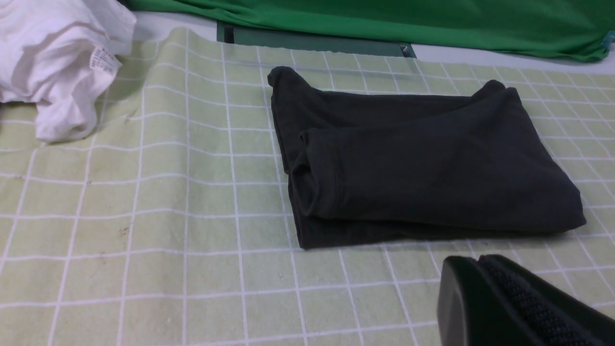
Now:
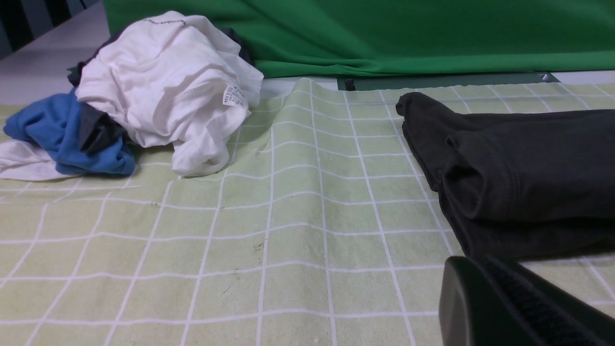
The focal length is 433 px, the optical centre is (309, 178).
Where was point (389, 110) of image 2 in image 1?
[262, 75]
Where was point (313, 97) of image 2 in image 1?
[189, 51]
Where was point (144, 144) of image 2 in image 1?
[2, 99]
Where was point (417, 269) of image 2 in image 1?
[259, 252]
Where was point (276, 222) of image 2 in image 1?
[142, 204]
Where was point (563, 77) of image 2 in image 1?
[420, 51]
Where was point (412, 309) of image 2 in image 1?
[249, 289]
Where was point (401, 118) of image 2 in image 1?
[271, 88]
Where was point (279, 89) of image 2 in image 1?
[155, 29]
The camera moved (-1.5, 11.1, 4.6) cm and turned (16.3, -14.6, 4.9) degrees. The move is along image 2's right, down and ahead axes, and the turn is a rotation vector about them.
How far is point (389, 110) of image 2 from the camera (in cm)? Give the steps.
Same point in image 1: (262, 75)
Lens distortion: small
Corrected for the turn = (262, 75) rotated by (-16.3, 14.6, -4.9) degrees = (370, 200)
Parallax in y = 200 − 110 = 90 px
Pixels from centre = 200 − 178 = 22 px
Depth = (focal length × move down − pixels from centre × move ahead) / parallax = (433 × 11.1 − 22 × 4.6) / 90 = (4806.3 − 101.2) / 90 = 4705.1 / 90 = 52.3 cm
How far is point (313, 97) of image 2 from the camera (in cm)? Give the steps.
Same point in image 1: (189, 51)
Lens distortion: small
Corrected for the turn = (189, 51) rotated by (-16.3, 14.6, -4.9) degrees = (301, 186)
Parallax in y = 186 − 97 = 89 px
Pixels from centre = 186 − 178 = 8 px
Depth = (focal length × move down − pixels from centre × move ahead) / parallax = (433 × 11.1 − 8 × 4.6) / 89 = (4806.3 − 36.8) / 89 = 4769.5 / 89 = 53.6 cm
